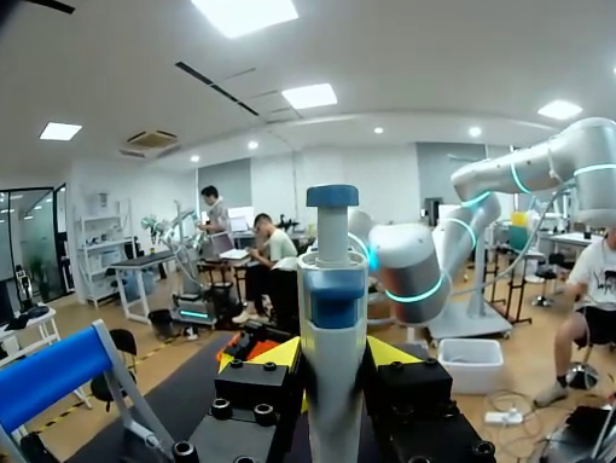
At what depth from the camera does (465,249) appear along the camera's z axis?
1.470ft

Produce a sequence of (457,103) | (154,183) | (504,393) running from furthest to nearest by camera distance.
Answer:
(154,183) > (457,103) > (504,393)

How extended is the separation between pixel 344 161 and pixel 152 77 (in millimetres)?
4144

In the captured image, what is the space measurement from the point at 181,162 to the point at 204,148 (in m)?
1.241

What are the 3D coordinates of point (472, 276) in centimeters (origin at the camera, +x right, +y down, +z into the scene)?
(267.0, 71.3, 351.1)

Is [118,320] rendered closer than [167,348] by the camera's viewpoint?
No

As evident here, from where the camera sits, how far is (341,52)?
196.0cm

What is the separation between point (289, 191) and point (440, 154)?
342.4 cm

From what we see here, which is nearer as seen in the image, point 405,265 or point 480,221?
point 405,265

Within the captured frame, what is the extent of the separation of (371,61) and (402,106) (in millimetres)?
1414

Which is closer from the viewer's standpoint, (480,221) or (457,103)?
(480,221)

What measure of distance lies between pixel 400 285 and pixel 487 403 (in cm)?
146.6

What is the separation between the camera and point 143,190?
4.591 metres

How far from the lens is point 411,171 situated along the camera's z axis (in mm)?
4994

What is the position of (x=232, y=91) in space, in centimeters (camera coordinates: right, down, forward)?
(-90.1, -162.0, 256.5)

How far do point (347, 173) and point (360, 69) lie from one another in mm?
3049

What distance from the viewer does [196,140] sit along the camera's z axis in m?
4.102

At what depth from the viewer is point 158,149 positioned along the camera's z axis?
4.068 m

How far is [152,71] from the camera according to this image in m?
1.722

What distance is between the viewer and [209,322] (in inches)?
96.78

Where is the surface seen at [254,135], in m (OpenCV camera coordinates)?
(-0.936, -1.628, 4.112)

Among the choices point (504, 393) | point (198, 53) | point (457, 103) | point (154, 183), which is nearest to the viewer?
point (504, 393)

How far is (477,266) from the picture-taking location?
2.014m
